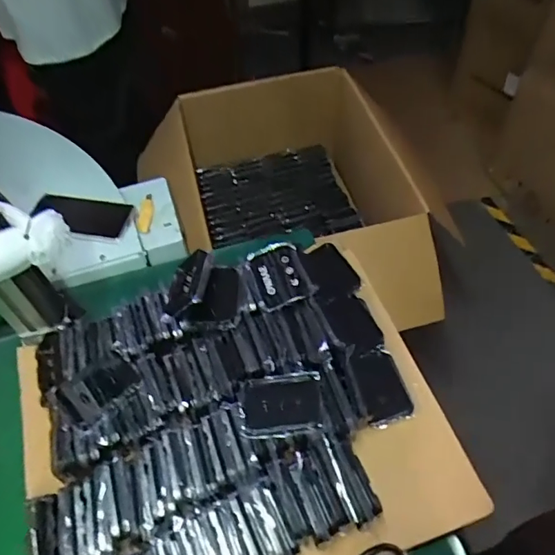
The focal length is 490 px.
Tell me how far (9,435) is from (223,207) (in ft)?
2.271

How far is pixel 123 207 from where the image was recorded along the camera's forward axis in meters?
0.787

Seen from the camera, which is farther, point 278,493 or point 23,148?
point 23,148

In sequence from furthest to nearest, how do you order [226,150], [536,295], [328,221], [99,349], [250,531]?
[536,295] → [226,150] → [328,221] → [99,349] → [250,531]

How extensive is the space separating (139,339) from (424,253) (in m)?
0.534

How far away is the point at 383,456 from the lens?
56.9 cm

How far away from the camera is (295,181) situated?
1.247 m

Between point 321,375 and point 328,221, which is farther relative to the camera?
point 328,221

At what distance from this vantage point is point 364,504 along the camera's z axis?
1.609 ft

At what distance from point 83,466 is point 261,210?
2.619 feet

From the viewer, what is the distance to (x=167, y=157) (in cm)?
109.2

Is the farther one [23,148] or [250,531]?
[23,148]

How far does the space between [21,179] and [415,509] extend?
784 mm

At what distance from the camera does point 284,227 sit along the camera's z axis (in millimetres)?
1163

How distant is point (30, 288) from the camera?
590mm

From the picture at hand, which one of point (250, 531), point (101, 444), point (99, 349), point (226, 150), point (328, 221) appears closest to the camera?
point (250, 531)

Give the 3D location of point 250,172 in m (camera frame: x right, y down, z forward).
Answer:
(-0.069, -0.267, 1.256)

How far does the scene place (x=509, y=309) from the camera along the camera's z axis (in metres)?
1.525

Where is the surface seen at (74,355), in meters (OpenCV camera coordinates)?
(-0.245, 0.094, 0.597)

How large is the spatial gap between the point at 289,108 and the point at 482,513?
89.2cm

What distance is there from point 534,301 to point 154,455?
1.383 meters

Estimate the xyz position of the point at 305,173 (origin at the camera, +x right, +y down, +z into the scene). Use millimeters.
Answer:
(72, -267, 1271)

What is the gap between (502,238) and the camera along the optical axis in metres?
1.696
